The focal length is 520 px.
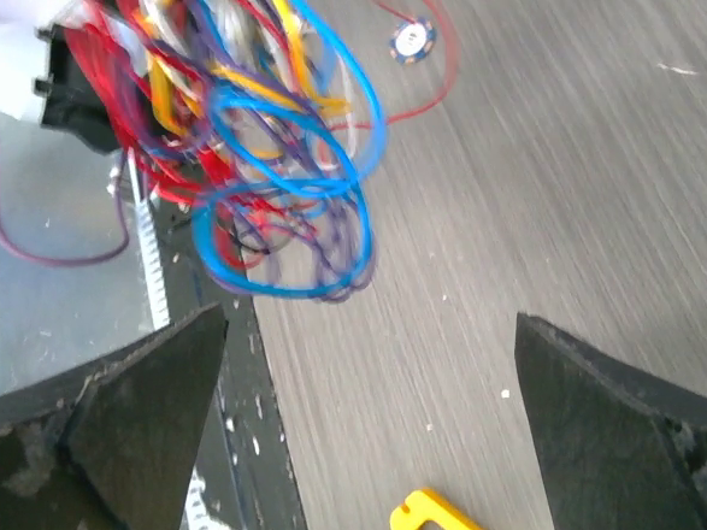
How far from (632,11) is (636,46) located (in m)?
0.026

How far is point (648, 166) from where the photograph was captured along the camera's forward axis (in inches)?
12.77

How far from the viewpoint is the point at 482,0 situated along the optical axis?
404 millimetres

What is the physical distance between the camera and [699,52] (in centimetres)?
31.8

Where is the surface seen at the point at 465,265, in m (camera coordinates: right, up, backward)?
(0.083, 0.000, -0.380)

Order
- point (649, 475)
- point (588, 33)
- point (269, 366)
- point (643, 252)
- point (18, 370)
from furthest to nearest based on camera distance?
point (18, 370) → point (269, 366) → point (588, 33) → point (643, 252) → point (649, 475)

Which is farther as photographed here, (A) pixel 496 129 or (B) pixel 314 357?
(B) pixel 314 357

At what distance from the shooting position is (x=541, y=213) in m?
0.356

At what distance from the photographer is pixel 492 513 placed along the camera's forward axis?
34.5 cm

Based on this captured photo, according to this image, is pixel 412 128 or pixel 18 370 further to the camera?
pixel 18 370

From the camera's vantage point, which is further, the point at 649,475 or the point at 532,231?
the point at 532,231

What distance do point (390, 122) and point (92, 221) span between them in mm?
394

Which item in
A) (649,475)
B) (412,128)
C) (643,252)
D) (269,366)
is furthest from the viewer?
(269,366)

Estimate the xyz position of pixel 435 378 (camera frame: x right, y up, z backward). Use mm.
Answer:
(60, -83, -379)

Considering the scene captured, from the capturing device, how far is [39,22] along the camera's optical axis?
734 mm

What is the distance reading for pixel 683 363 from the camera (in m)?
0.299

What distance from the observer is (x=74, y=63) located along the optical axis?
43.1cm

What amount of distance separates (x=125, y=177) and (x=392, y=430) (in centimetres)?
42.0

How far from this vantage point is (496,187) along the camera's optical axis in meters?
0.376

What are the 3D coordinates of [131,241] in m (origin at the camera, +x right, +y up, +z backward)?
(-0.241, 0.026, -0.579)

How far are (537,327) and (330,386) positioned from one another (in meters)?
0.315

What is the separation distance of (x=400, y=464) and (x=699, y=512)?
34.1cm

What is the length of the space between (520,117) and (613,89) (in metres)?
0.063
